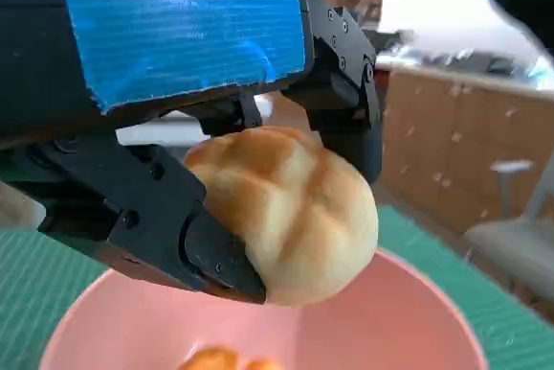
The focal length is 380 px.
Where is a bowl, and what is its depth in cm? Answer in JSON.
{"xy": [383, 327], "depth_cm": 23.6}
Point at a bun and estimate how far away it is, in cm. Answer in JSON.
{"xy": [292, 212], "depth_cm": 12.2}
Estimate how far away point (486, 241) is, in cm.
113.2
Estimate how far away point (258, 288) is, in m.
0.118
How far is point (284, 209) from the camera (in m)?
0.121
